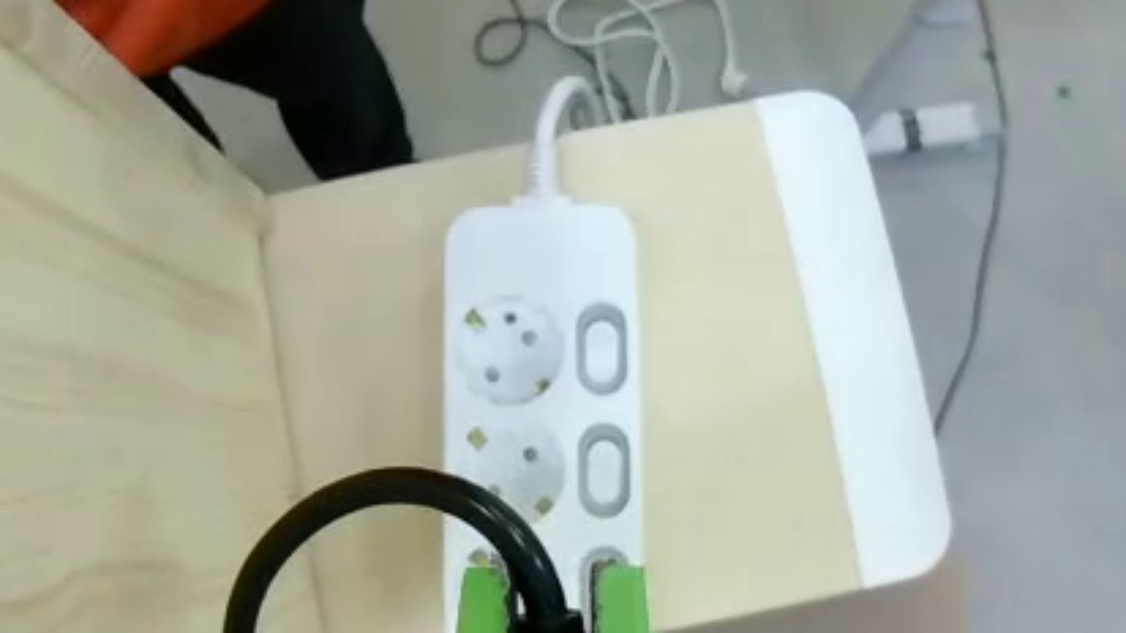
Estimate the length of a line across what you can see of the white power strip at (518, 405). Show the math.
Physical size: about 6.7 cm
Edge pixels: (444, 407), (638, 403)
Size in pixels = sqrt((638 - 444)^2 + (407 - 403)^2) = 194 px
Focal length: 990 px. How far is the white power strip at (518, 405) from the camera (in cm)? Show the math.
Depth = focal length * physical size / size in pixels = 990 * 6.7 / 194 = 34.2 cm
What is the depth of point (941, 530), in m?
0.362
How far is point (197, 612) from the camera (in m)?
0.251
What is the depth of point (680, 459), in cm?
37.3
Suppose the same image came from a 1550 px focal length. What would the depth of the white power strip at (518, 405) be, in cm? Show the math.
Depth = focal length * physical size / size in pixels = 1550 * 6.7 / 194 = 53.5 cm
